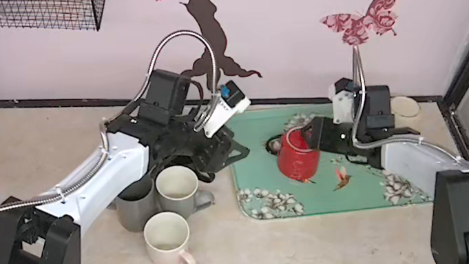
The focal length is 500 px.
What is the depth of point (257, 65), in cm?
121.7
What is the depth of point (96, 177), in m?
0.594
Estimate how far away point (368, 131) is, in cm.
84.5
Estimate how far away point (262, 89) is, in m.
1.245
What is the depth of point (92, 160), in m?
0.619
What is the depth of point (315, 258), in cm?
96.8
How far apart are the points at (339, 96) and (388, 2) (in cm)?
29.2
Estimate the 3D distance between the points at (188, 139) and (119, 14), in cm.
43.1
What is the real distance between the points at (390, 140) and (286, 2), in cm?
44.3
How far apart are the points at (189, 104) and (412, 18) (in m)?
0.656
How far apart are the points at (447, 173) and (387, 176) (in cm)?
49.1
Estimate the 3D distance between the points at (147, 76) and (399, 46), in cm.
72.1
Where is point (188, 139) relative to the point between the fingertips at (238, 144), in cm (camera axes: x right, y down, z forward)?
-8.9, -0.7, -11.1
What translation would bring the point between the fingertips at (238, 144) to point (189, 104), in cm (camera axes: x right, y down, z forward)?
-8.8, -6.1, -13.1
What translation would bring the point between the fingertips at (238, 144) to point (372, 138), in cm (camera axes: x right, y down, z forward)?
21.2, -0.8, -8.5
